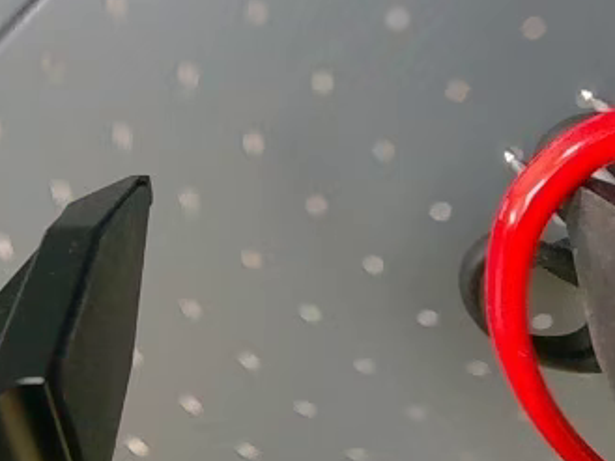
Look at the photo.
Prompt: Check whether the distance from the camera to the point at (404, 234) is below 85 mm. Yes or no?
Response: no

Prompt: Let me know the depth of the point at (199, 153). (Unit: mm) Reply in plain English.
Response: The depth is 197 mm.

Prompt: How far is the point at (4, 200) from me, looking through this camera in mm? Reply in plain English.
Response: The depth is 204 mm.

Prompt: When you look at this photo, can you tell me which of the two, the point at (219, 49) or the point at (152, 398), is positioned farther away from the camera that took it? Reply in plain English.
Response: It would be the point at (152, 398).

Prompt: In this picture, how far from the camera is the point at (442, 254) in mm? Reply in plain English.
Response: It's about 208 mm away.

